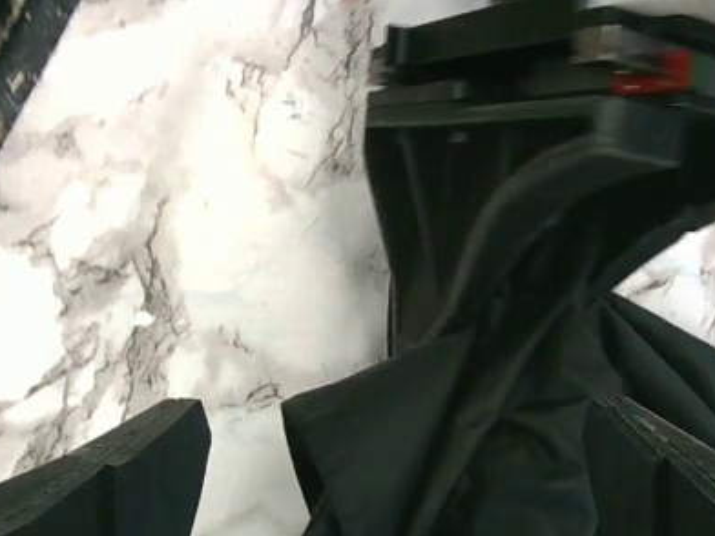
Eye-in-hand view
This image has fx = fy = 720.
Point (210, 214) lies at roughly 10.7 in from the camera.
The distance from the camera to point (504, 288) comes out to 7.6 in.
The distance from the camera to point (476, 276) comes out to 7.2 in.
From the viewpoint of this photo, point (106, 496) is 4.2 in away.
